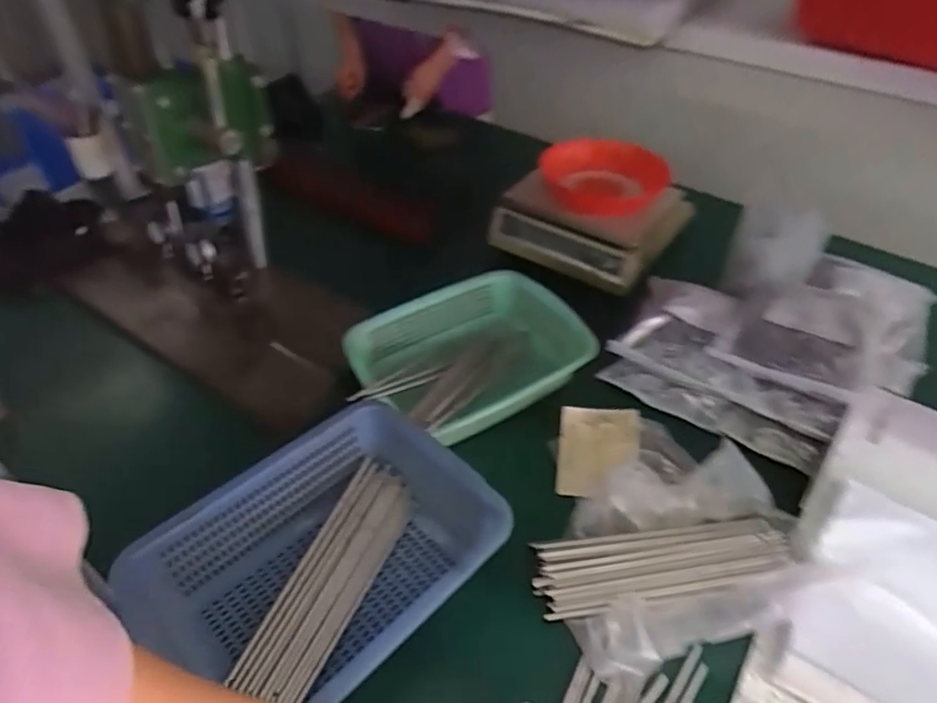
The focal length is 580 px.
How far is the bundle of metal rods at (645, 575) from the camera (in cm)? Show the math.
Edge pixels: (531, 583), (789, 552)
True size ≈ 27.6 cm
Size in pixels = √((789 - 531)² + (583 - 552)²) = 260 px
Distance = focal length × true size / size in pixels = 580 × 27.6 / 260 = 61.6 cm
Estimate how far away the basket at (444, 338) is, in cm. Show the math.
Edge pixels: (363, 386), (552, 291)
True size ≈ 29.6 cm
Size in pixels = √((552 - 363)² + (386 - 291)²) = 212 px
Distance = focal length × true size / size in pixels = 580 × 29.6 / 212 = 81.0 cm
